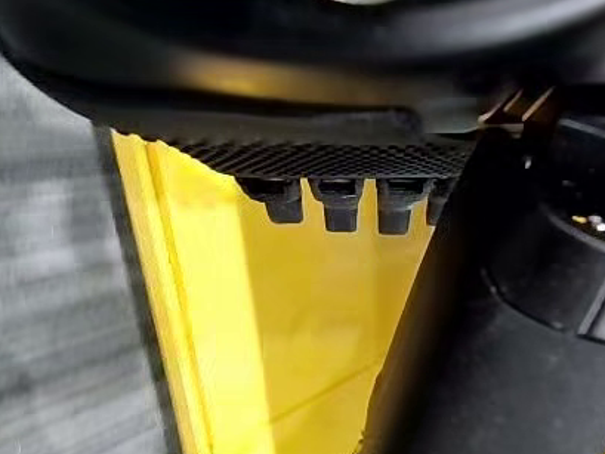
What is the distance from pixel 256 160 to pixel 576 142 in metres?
0.062

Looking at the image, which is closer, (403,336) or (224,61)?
(224,61)

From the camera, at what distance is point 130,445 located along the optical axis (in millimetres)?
678

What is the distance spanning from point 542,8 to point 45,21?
5.7 cm

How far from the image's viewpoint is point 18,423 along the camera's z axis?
595mm

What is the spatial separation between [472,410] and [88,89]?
74 millimetres

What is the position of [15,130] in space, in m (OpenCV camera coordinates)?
(-0.315, -0.105, 0.574)

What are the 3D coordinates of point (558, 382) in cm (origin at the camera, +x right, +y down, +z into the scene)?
(3.9, 2.4, 6.3)

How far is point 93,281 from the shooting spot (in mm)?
633

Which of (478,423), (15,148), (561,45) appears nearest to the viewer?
(561,45)

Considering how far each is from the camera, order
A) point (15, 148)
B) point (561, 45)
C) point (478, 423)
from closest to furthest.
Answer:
point (561, 45), point (478, 423), point (15, 148)

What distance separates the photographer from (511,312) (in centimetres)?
6.4

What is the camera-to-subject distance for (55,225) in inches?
23.78

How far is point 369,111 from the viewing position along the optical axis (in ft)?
0.210

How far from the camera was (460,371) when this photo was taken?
0.233ft

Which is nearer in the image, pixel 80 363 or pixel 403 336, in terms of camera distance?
pixel 403 336

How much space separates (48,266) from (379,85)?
63.1 cm

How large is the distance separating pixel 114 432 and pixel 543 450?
28.03 inches

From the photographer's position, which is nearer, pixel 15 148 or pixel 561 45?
pixel 561 45

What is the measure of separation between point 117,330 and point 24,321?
0.104m

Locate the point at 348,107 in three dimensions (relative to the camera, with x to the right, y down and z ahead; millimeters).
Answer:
(7, -17, 63)

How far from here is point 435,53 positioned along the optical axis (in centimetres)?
5.4

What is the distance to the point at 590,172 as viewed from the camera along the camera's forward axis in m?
0.058
